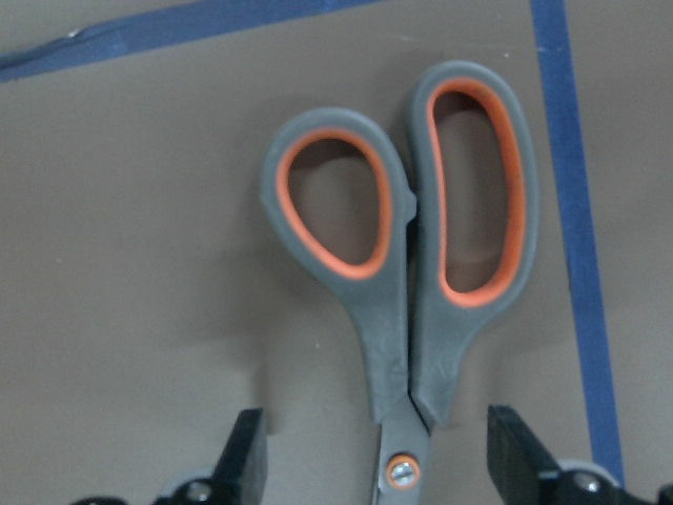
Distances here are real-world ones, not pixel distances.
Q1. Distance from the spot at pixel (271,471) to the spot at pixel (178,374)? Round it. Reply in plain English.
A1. The vector from the spot at pixel (178,374) to the spot at pixel (271,471) has a length of 0.04 metres.

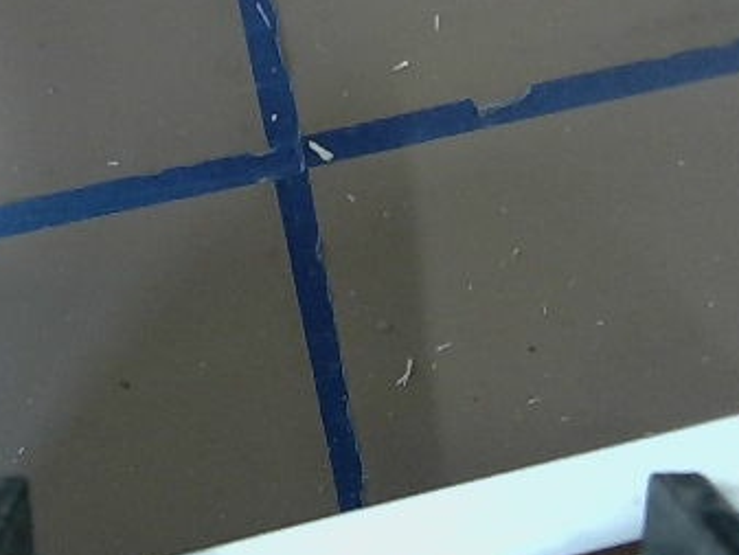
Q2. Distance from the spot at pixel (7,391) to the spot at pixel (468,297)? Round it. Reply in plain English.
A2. The vector from the spot at pixel (468,297) to the spot at pixel (7,391) has a length of 0.14 metres.

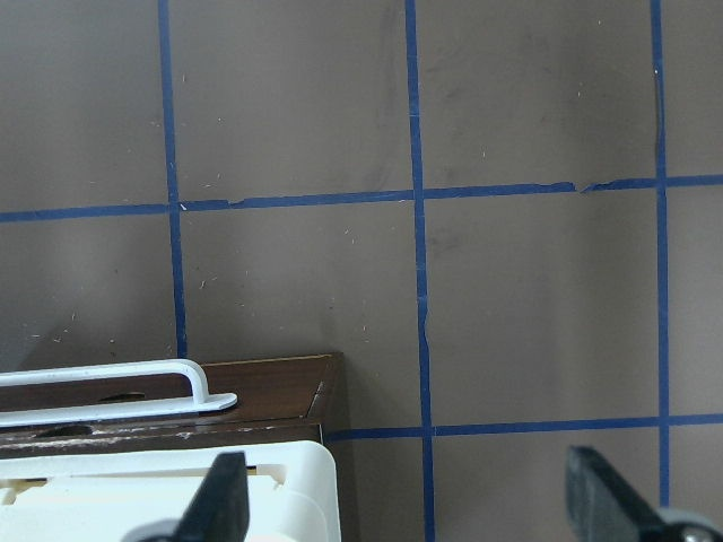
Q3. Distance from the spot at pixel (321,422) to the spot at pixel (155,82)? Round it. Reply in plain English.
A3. The vector from the spot at pixel (155,82) to the spot at pixel (321,422) has a length of 0.39 metres.

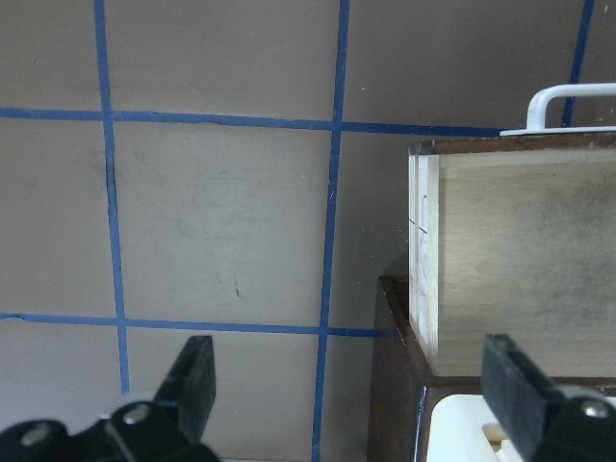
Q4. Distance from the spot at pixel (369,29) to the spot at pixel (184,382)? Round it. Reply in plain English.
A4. The vector from the spot at pixel (184,382) to the spot at pixel (369,29) has a length of 0.42 metres.

